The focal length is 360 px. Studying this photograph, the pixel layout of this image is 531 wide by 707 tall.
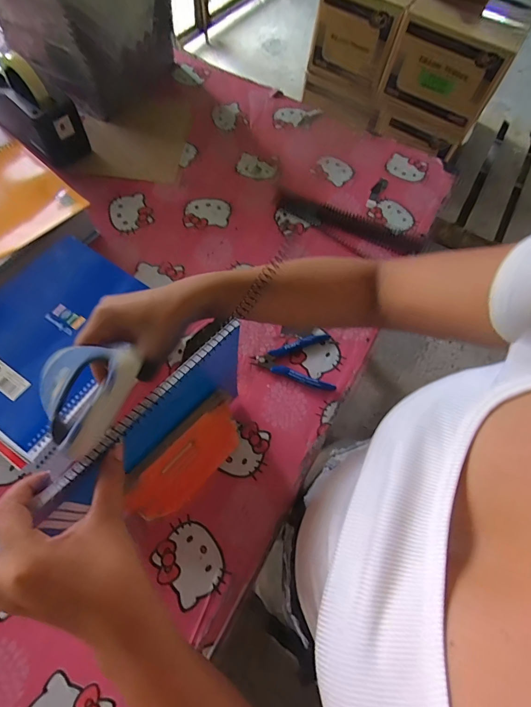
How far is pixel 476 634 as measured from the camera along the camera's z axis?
0.502 feet

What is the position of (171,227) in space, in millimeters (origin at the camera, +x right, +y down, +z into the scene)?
(-163, -215, 623)

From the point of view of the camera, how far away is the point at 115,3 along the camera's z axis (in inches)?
23.36

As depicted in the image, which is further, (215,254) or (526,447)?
(215,254)

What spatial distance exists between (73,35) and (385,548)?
824mm

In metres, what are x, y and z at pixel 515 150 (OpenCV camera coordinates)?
(1.400, -1.136, 2.123)

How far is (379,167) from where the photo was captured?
72.8 cm

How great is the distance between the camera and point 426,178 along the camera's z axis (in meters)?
0.714

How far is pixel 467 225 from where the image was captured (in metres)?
1.959

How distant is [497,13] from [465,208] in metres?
0.732

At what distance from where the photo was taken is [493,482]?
0.187m

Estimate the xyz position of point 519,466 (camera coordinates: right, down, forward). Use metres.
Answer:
(0.125, 0.057, 0.181)

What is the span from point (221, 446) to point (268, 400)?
8.9cm

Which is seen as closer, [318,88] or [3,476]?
[3,476]

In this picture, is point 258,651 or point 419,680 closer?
point 419,680

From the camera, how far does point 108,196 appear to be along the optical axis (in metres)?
0.638

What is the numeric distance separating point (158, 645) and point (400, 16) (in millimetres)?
1904

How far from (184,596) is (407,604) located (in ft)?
1.002

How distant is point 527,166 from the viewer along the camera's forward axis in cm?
199.2

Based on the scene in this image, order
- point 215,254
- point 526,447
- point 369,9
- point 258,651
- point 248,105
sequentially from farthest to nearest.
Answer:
point 369,9, point 248,105, point 215,254, point 258,651, point 526,447

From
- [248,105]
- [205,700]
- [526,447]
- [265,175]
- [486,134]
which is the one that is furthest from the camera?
[486,134]

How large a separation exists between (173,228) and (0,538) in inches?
20.67

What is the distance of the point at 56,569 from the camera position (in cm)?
20.5
